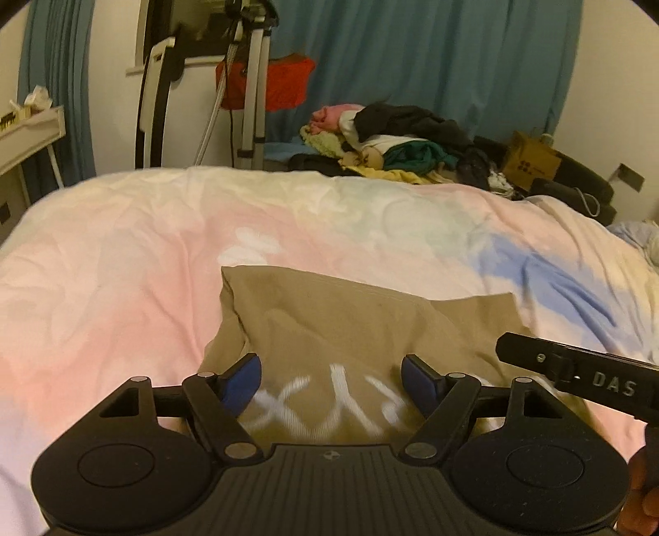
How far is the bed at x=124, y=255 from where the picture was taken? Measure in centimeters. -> about 24.6cm
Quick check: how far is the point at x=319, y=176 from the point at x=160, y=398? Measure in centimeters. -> about 43.5cm
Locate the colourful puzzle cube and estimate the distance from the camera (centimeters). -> not in the image
